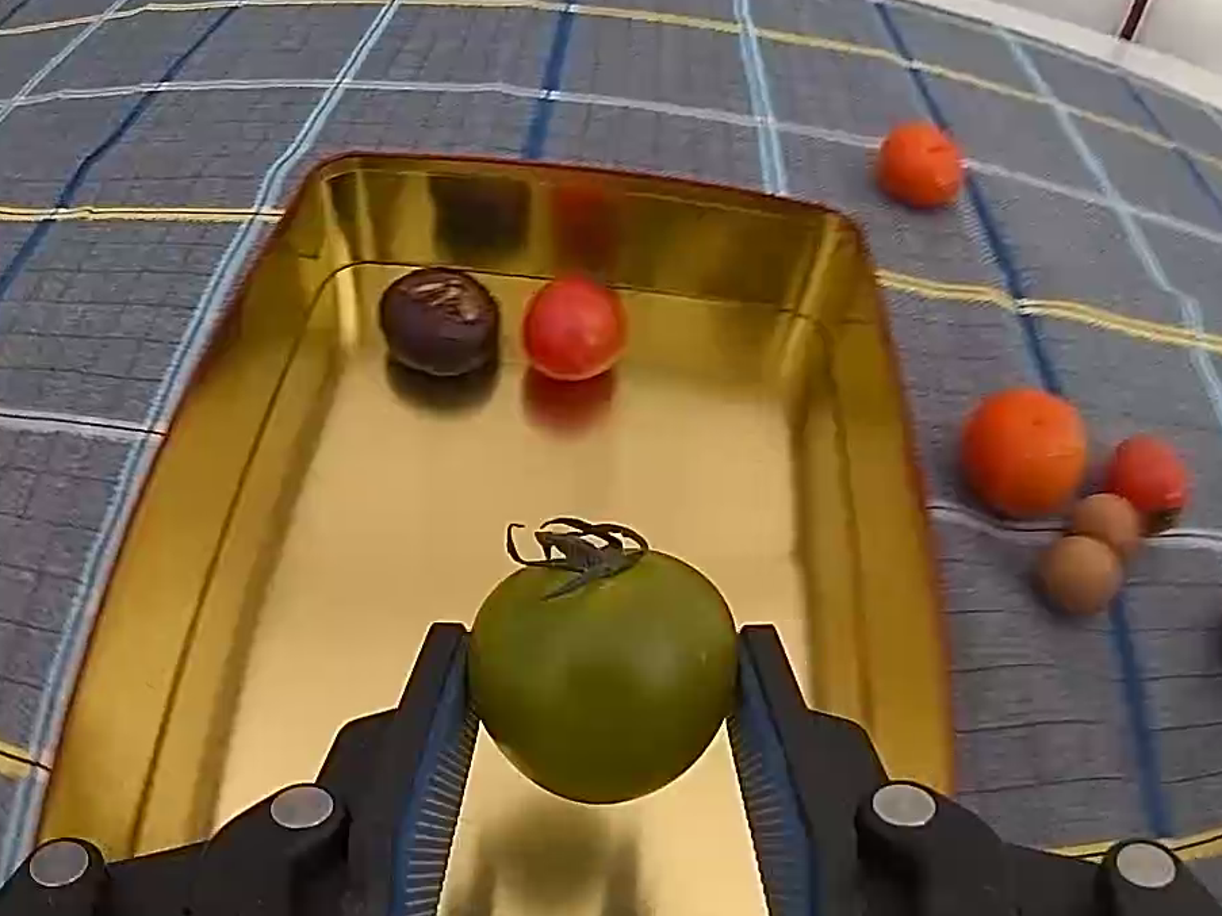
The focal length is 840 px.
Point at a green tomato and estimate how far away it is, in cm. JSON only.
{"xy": [602, 689], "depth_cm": 10.0}
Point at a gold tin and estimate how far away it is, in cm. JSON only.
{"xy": [206, 547], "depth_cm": 20.2}
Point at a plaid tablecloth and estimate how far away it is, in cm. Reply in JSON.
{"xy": [477, 60], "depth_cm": 39.2}
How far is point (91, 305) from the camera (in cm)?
26.6
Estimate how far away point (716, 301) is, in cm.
28.8
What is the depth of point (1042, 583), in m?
0.223
